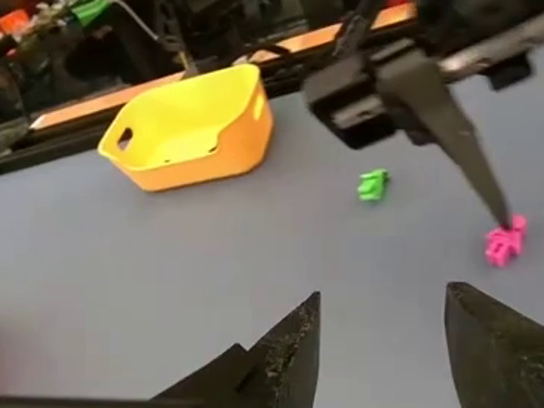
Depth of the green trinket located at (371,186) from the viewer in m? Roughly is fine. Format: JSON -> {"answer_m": 0.34}
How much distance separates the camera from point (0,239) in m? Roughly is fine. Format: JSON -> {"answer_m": 0.53}
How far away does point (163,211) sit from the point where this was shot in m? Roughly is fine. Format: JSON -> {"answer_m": 0.45}
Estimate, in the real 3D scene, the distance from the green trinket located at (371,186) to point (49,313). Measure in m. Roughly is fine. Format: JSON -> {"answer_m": 0.27}
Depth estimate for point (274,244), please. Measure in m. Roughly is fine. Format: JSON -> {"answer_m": 0.36}
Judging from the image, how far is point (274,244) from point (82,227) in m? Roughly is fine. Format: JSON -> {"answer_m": 0.22}
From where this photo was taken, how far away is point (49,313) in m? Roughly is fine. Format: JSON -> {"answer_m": 0.40}
